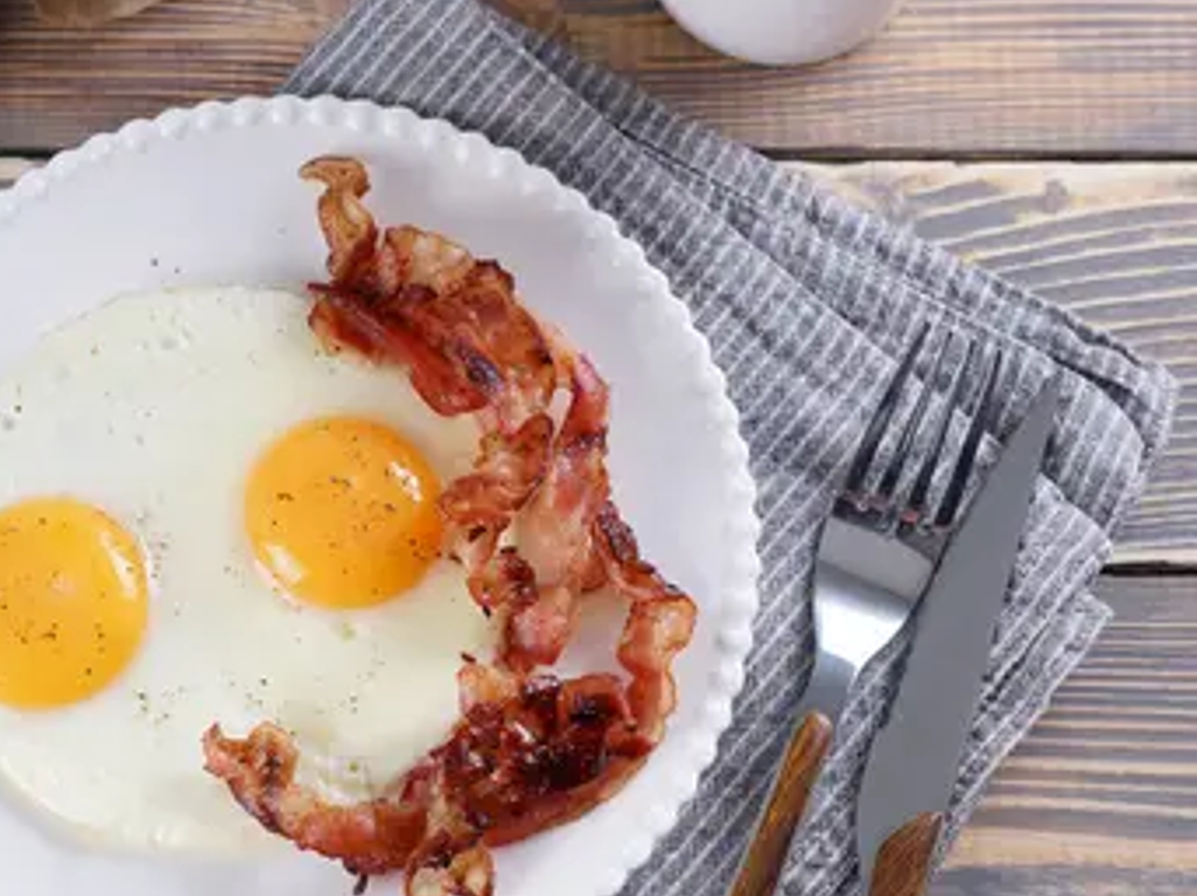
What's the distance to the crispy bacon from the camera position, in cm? 70.9 centimetres
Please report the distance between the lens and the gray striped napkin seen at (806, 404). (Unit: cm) 74.1 centimetres
